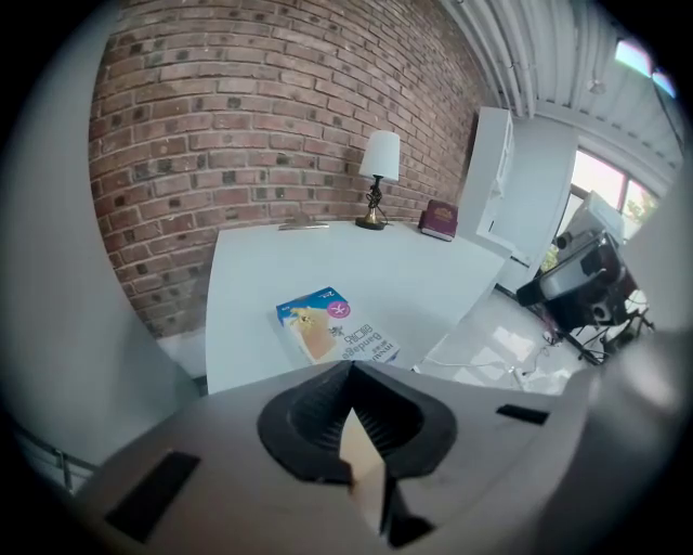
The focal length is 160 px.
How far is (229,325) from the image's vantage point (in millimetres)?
182

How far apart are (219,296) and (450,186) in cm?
165.1

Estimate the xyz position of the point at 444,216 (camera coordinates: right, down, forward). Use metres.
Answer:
(0.474, -0.312, 0.725)

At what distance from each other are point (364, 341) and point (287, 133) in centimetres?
63.9

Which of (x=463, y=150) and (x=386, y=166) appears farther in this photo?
(x=463, y=150)

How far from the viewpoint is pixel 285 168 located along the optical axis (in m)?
0.479

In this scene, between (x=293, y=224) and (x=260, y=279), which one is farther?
(x=293, y=224)

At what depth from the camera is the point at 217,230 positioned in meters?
0.445

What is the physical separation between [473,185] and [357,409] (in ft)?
5.672

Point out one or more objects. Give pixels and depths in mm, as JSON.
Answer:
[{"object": "box", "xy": [331, 332], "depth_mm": 184}]

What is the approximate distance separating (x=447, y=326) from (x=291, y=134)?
2.263ft

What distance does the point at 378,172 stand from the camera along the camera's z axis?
1.726ft

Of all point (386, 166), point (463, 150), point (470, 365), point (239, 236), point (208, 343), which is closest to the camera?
point (208, 343)

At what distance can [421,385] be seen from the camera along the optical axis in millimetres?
68

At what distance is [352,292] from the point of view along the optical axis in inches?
11.24

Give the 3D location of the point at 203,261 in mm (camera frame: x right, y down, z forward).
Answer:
(-517, -58, 458)

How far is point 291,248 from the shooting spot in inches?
15.80

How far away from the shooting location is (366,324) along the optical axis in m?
0.197
